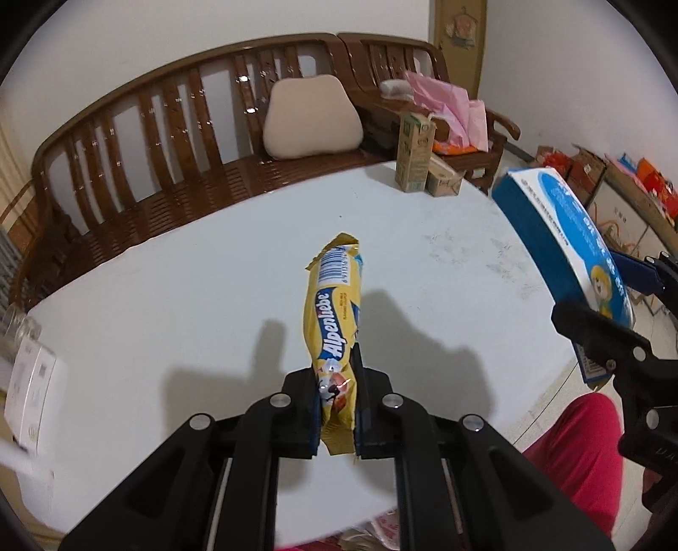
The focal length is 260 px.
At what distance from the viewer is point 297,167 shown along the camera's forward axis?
954mm

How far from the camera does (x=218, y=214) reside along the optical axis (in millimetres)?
403

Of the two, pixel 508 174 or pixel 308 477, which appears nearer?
pixel 508 174

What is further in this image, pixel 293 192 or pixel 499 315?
pixel 293 192

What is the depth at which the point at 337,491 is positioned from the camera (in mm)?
171

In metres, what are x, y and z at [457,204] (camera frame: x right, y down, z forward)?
(0.207, -0.138, 0.398)

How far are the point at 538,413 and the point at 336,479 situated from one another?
221mm

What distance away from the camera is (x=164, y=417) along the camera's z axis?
203 mm

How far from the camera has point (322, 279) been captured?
118 millimetres

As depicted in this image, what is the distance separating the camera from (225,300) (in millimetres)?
294

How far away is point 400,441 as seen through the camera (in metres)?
0.061

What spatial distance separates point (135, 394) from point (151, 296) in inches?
5.65

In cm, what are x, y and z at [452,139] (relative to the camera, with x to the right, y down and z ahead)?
(48.2, -60.4, 88.3)

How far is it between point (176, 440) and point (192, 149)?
1.210 meters

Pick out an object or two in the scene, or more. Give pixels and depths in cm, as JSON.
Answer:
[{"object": "tall drink carton", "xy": [415, 155], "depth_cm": 36.0}, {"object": "small cardboard box", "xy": [443, 185], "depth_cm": 39.2}, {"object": "wooden bench", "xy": [170, 140], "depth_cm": 85.9}, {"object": "yellow Alpenliebe wrapper", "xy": [337, 310], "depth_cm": 10.3}, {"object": "white table", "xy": [178, 305], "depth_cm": 29.0}, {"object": "beige cushion", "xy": [312, 117], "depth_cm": 90.1}]

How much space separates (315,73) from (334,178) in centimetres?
101.9

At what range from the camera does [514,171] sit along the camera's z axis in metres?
0.091

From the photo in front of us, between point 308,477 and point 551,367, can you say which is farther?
point 551,367
